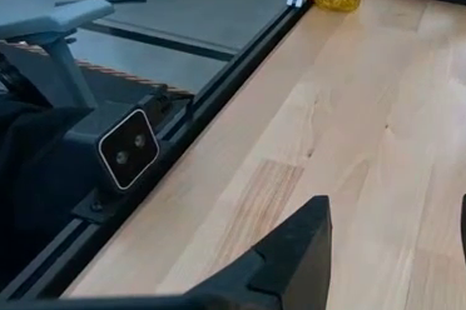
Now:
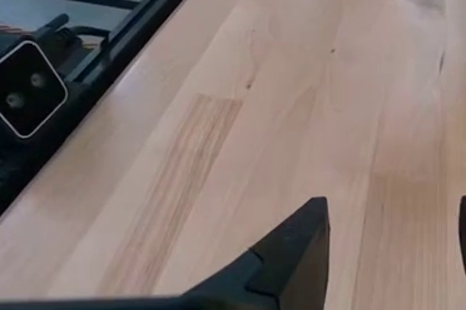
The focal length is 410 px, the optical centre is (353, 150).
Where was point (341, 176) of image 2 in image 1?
[388, 248]
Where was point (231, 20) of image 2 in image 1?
[297, 91]
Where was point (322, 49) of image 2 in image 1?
[377, 124]
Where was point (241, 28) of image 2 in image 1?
[305, 99]
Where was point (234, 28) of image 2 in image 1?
[300, 98]
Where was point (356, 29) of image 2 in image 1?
[408, 106]
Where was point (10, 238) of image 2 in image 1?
[102, 276]
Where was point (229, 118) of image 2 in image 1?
[291, 183]
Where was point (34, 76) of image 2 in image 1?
[137, 137]
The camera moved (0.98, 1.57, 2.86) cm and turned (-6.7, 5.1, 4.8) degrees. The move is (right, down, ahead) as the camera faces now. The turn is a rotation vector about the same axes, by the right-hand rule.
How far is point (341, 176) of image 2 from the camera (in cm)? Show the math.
Match in image 1: (388, 248)
Lens distortion: small
Corrected for the turn = (388, 248) rotated by (6.7, -5.1, -4.8) degrees = (357, 197)
Parallax in y = 197 - 176 = 21 px
Pixels from centre = 197 - 150 = 47 px
Depth = (focal length * move down - pixels from centre * move ahead) / parallax = (410 * 1.57 - 47 * 2.86) / 21 = (643.7 - 134.42) / 21 = 509.28 / 21 = 24.3 cm
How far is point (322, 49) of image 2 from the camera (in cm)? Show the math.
Match in image 1: (377, 124)
Lens distortion: small
Corrected for the turn = (377, 124) rotated by (6.7, -5.1, -4.8) degrees = (336, 75)
Parallax in y = 75 - 49 = 26 px
Pixels from centre = 75 - 150 = -75 px
Depth = (focal length * move down - pixels from centre * move ahead) / parallax = (410 * 1.57 - (-75) * 2.86) / 26 = (643.7 - (-214.5)) / 26 = 858.2 / 26 = 33.0 cm
